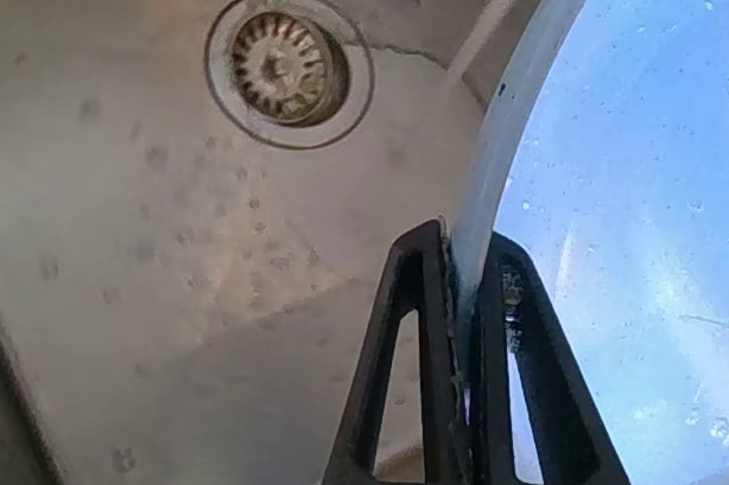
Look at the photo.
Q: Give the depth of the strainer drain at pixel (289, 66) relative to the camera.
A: 51.5 centimeters
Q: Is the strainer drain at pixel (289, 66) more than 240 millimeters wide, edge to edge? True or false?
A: False
